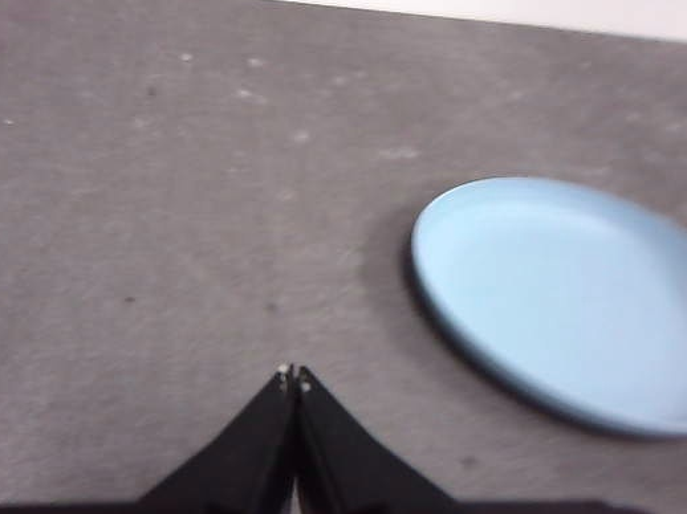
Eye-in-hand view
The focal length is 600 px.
Query: How far forward along the tool axis does the plate at column 568, row 300 sit relative to the gripper's fingertips in centimeters? Round it. Digits only.
Result: 22
Query: Say whether the plate at column 568, row 300 is left of the gripper. Reply YES or NO.
Result: NO
